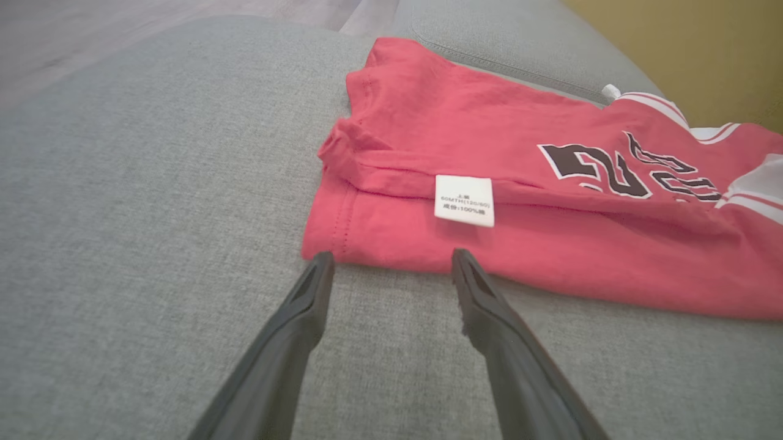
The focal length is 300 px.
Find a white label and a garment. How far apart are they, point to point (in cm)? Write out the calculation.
White label: pixel (463, 193), depth: about 13.6 cm
Garment: pixel (626, 228), depth: about 15.3 cm
Difference across the image: about 9.2 cm
Depth difference = 15.3 - 13.6 = 1.7 cm
Straight-line distance = sqrt(difference across the image^2 + depth difference^2) = sqrt(9.2^2 + 1.7^2) = 9.4 cm
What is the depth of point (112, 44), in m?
0.886
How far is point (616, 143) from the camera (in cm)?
21.6
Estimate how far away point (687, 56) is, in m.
0.577
